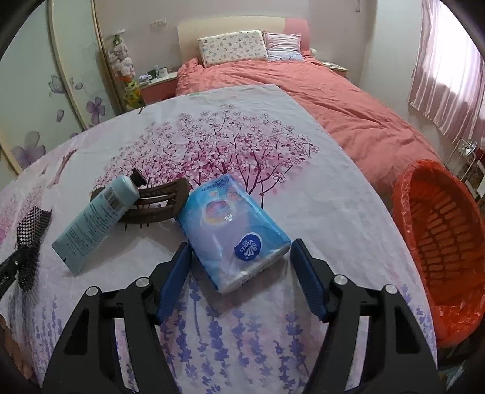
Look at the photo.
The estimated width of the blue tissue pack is 5.1 centimeters.
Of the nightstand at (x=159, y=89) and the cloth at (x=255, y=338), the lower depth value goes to the cloth.
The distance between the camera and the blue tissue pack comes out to 11.0 centimeters.
